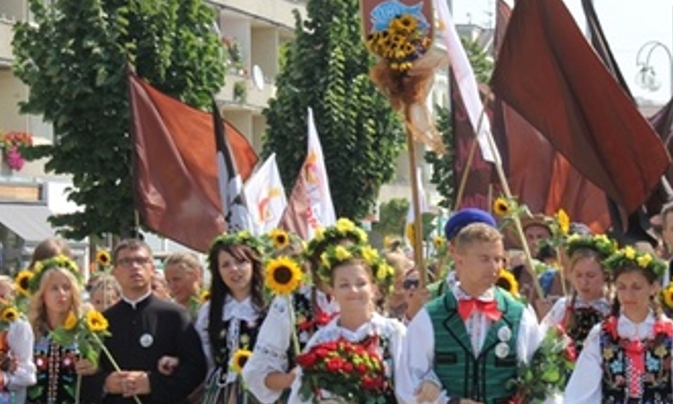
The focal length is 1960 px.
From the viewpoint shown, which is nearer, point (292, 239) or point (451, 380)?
point (451, 380)

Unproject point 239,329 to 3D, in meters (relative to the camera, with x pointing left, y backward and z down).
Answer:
(0.49, -9.89, 0.64)

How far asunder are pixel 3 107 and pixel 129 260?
3202cm

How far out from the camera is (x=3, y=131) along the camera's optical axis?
41.2m

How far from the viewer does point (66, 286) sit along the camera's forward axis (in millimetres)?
9701

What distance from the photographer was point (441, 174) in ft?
132

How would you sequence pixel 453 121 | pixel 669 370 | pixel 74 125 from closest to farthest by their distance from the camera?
pixel 669 370 < pixel 453 121 < pixel 74 125

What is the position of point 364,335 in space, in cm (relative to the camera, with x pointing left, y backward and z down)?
(-12, -834, 57)

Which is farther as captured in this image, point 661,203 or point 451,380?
point 661,203

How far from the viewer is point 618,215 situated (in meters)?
10.8

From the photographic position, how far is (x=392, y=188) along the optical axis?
6568cm

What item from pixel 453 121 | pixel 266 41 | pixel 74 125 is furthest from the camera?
pixel 266 41

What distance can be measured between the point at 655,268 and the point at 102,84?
16584mm

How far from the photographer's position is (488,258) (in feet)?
27.0

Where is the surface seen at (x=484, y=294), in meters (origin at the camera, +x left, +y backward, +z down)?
(-0.63, -8.31, 0.39)

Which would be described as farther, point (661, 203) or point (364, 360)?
point (661, 203)

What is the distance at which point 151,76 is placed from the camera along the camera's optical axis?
24619mm

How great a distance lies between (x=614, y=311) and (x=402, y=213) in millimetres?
48868

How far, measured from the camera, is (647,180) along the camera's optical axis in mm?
10305

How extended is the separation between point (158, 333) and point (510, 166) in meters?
7.63

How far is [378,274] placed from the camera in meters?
8.75

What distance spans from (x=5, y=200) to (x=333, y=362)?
3298 centimetres

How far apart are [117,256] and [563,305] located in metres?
2.27
